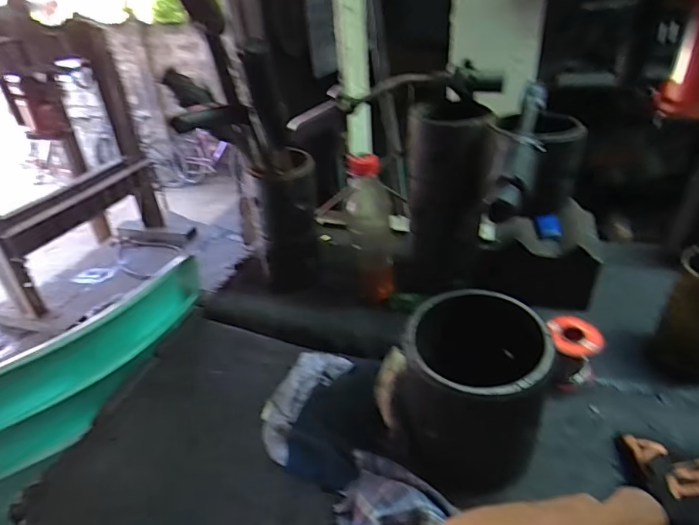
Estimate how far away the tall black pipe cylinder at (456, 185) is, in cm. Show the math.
Edge pixels: (448, 100), (448, 288)
Physical span ≈ 21.9 cm
Apparent span = 288 - 100 = 188 px
Focal length ≈ 460 px
Distance = focal length * physical span / apparent span = 460 * 21.9 / 188 = 53.6 cm
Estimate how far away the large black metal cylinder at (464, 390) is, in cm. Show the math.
Edge pixels: (475, 288), (475, 493)
Physical span ≈ 17.2 cm
Apparent span = 493 - 288 = 205 px
Distance = focal length * physical span / apparent span = 460 * 17.2 / 205 = 38.6 cm
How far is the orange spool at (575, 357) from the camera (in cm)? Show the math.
Edge pixels: (567, 315), (567, 390)
Physical span ≈ 7.4 cm
Apparent span = 390 - 315 = 75 px
Distance = focal length * physical span / apparent span = 460 * 7.4 / 75 = 45.4 cm
